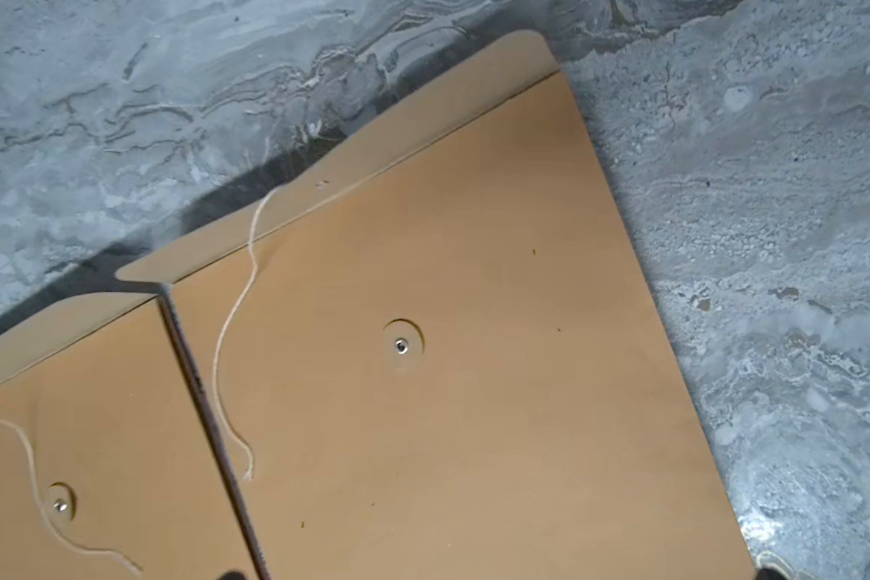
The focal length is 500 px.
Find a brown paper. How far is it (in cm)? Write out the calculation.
Pixel: (508, 558)
Edges: (271, 569), (693, 410)
Size in the image = sqrt((693 - 271)**2 + (569 - 410)**2) = 451 px
Physical size ~ 23.8 cm
Distance = focal length * physical size / size in the image = 500 * 23.8 / 451 = 26.4 cm
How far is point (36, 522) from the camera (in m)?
0.309
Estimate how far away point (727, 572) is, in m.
0.226
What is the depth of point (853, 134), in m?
0.208
